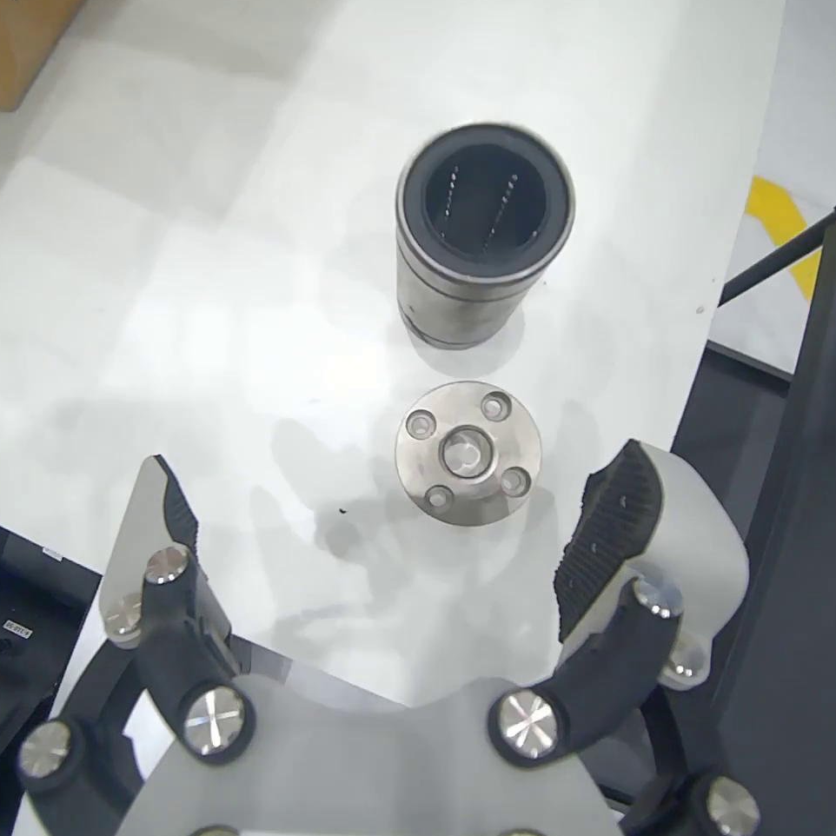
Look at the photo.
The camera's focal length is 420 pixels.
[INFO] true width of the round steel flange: 60 mm
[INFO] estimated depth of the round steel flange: 175 mm
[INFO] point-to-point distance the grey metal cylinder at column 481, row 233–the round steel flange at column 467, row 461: 89 mm
